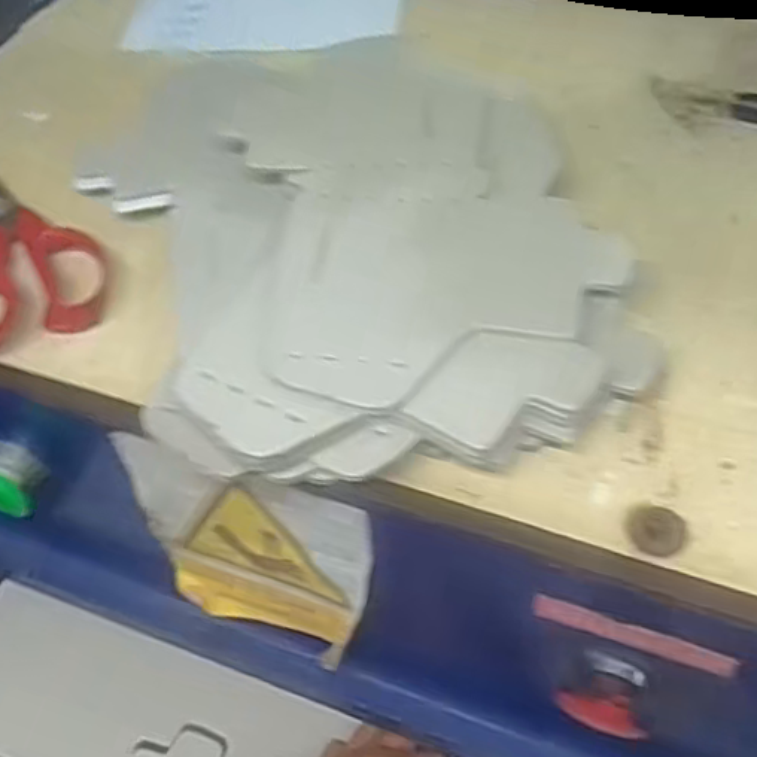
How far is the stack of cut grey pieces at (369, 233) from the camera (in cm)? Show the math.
Opposite edges: (77, 181), (660, 363)
Physical size ≈ 32.1 cm
Apparent size = √((660 - 77)² + (363 - 181)²) = 611 px
Focal length ≈ 910 px
Distance from the camera = focal length · physical size / apparent size = 910 · 32.1 / 611 = 47.8 cm
